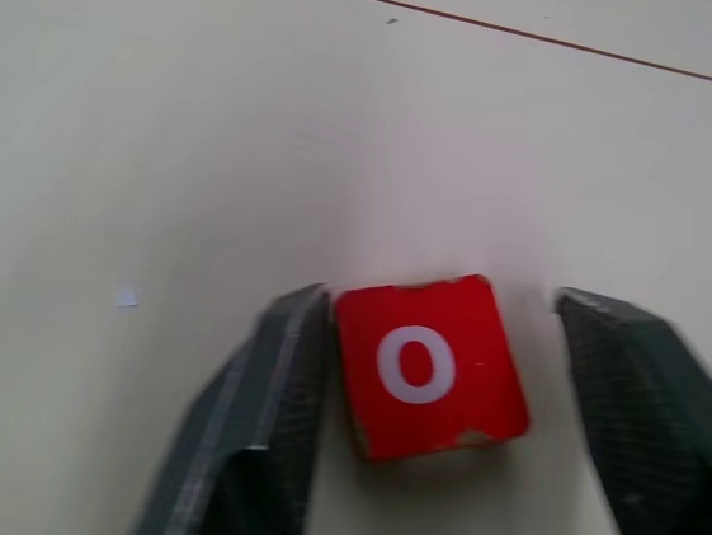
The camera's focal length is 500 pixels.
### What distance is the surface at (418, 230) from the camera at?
11.5 centimetres.

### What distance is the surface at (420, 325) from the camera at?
9.4 centimetres.

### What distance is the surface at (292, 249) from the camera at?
10.8 centimetres.

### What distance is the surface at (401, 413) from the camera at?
8.7 centimetres.

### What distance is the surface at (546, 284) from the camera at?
11.2 centimetres.

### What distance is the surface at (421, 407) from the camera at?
8.8 centimetres.

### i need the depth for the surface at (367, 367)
9.0 centimetres.

